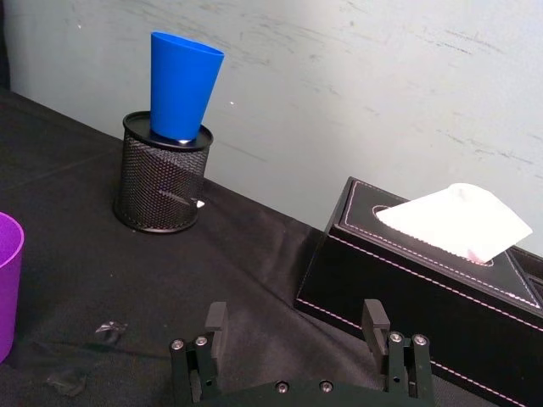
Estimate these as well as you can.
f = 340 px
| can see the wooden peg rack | No |
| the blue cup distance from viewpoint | 27 centimeters |
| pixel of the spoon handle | Spoon handle not visible |
